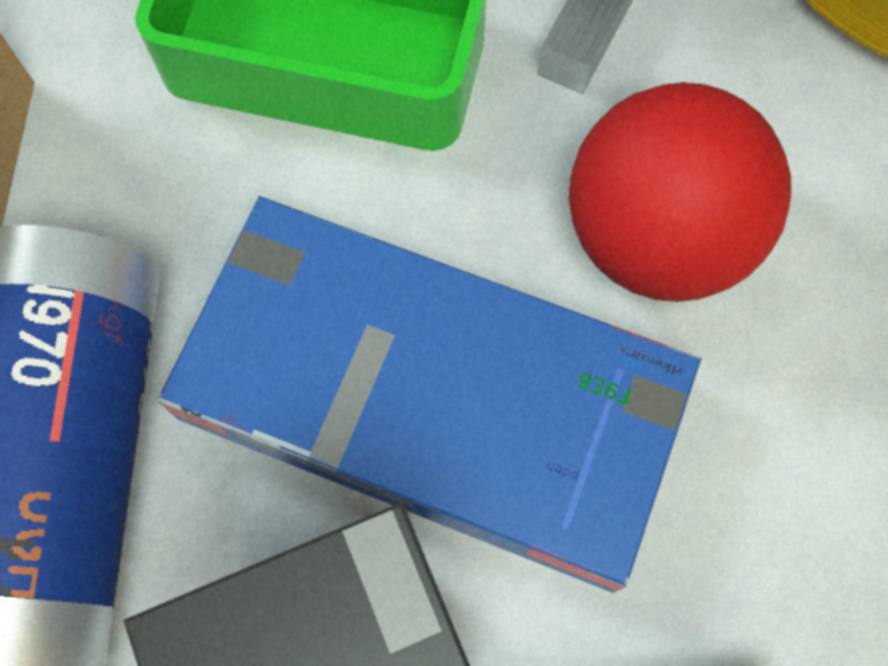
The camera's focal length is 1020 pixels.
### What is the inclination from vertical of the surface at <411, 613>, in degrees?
90°

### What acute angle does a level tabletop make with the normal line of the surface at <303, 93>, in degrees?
0°

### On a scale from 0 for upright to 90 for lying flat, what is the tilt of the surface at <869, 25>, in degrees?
75°

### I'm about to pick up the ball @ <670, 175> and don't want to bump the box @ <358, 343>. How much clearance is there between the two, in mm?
11 mm

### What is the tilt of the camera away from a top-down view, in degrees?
18°

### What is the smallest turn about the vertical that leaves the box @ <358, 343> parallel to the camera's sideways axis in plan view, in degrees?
22°

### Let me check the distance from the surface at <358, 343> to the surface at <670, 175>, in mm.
88 mm

